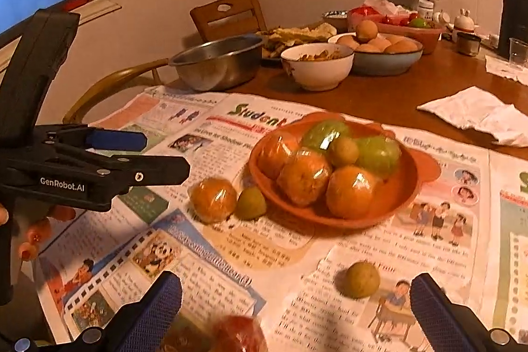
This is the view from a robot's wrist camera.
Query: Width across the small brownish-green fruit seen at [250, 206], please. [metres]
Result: 0.024 m.
